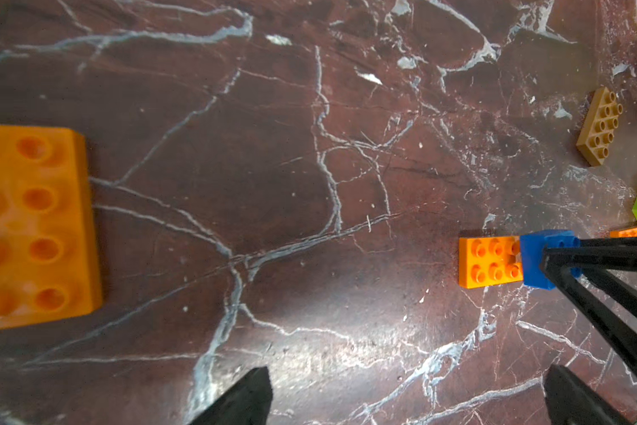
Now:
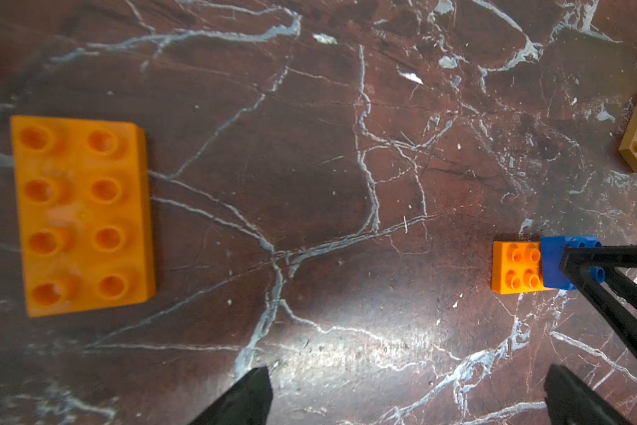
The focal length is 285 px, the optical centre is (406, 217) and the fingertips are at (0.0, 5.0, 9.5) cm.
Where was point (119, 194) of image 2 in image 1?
[55, 203]
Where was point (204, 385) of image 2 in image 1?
[160, 396]
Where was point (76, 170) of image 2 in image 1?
[6, 179]
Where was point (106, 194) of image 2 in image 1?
[41, 203]
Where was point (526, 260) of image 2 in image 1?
[490, 254]
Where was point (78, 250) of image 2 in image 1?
[11, 263]
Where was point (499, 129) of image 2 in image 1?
[460, 128]
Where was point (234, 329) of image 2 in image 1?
[191, 336]
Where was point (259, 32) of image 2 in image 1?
[207, 33]
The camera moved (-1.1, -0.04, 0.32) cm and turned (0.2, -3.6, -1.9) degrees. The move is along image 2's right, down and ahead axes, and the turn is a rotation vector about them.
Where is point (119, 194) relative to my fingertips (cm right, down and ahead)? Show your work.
Match in image 1: (55, 203)
Lens distortion: small
Without the rotation = (55, 203) rotated by (-0.2, 3.6, 1.9) degrees = (98, 194)
Parallax in x = 98 - 119 = -21 px
Pixels from centre = 98 - 406 = -308 px
Depth = (focal length * move right - pixels from centre * move ahead) / parallax = (285 * (-1.1) - (-308) * 0.32) / (-21) = (-313.5 - (-98.56)) / (-21) = -214.94 / (-21) = 10.2 cm
Right of the camera = (x - centre x) * depth / focal length = (119 - 406) * 10.2 / 285 = -10.3 cm
Down from the camera = (y - centre y) * depth / focal length = (194 - 217) * 10.2 / 285 = -0.8 cm
From the fingertips = (right, down, depth) - fingertips = (-10.3, -0.8, 10.2) - (0.0, 5.0, 9.5) = (-10.3, -5.8, 0.7) cm
Between the fingers? no
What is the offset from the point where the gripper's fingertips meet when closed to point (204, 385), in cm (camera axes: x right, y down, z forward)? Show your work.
Match in image 1: (160, 396)
Lens distortion: small
Without the rotation = (160, 396) rotated by (-0.2, 3.6, 1.9) degrees = (184, 381)
Parallax in x = 184 - 204 = -20 px
Pixels from centre = 184 - 406 = -222 px
Depth = (focal length * move right - pixels from centre * move ahead) / parallax = (285 * (-1.1) - (-222) * 0.32) / (-20) = (-313.5 - (-71.04)) / (-20) = -242.46 / (-20) = 12.1 cm
Right of the camera ≈ -8.5 cm
Down from the camera ≈ 6.6 cm
From the fingertips = (right, down, depth) - fingertips = (-8.5, 6.6, 12.1) - (0.0, 5.0, 9.5) = (-8.5, 1.6, 2.6) cm
Between the fingers? no
